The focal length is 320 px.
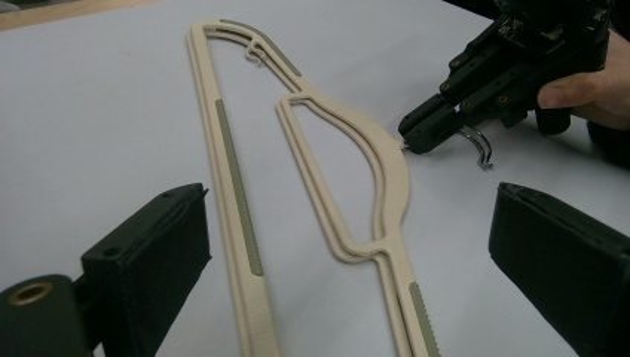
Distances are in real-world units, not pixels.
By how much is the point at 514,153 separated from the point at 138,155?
0.938ft

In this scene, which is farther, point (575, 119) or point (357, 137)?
point (575, 119)

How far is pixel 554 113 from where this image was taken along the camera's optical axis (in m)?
0.252

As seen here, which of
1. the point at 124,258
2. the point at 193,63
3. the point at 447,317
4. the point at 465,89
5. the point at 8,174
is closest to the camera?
the point at 124,258

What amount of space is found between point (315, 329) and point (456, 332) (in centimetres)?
7.2

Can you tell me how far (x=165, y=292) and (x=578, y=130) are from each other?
14.34 inches

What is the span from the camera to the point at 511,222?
0.084 metres

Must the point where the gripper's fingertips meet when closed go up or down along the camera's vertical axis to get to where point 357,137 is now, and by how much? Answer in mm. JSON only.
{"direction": "up", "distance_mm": 39}

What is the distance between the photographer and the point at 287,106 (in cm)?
26.6

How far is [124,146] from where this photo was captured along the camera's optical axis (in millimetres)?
220

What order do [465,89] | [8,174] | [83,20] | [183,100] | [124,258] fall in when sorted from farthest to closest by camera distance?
[83,20], [183,100], [465,89], [8,174], [124,258]

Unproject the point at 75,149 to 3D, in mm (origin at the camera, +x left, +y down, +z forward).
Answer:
(160, -19, 212)

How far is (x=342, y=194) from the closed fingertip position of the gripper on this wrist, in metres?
0.101

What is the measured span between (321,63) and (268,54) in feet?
0.178

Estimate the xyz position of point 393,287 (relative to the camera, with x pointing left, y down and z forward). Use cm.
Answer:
(-4.2, 5.9, 17.3)

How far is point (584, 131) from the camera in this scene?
295 millimetres

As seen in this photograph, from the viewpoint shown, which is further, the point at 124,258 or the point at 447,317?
the point at 447,317

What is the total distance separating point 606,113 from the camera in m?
0.236

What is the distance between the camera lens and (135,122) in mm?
237

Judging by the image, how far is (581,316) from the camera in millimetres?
67

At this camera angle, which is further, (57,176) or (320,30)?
(320,30)

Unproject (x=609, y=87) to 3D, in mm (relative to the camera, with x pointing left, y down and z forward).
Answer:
(-189, -59, 205)

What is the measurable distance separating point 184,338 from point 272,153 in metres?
0.128

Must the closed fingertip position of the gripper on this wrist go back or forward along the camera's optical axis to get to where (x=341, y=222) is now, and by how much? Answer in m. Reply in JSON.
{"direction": "forward", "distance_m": 0.082}

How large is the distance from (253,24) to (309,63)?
98mm

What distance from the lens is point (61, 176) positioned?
0.197 m

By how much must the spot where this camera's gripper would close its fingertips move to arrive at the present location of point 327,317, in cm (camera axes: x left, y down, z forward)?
(0.4, 6.1, 4.5)
